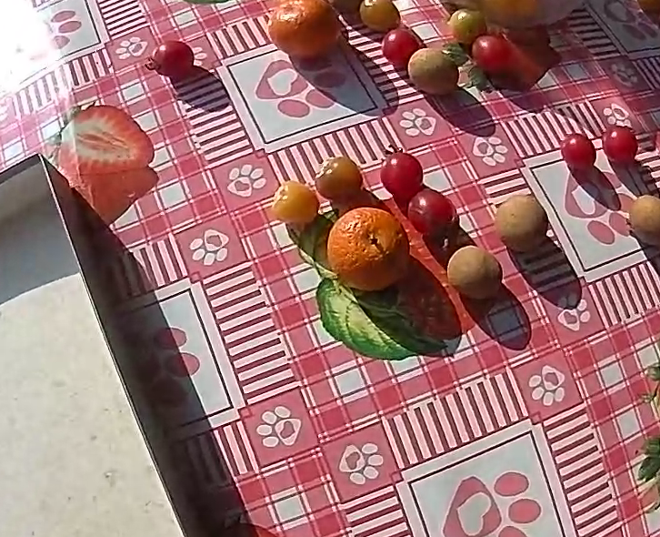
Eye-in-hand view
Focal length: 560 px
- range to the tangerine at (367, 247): 0.245 metres
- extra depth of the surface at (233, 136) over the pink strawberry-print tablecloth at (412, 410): 0.046 metres
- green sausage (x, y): No green sausage in this image
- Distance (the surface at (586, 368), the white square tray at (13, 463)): 0.292 metres
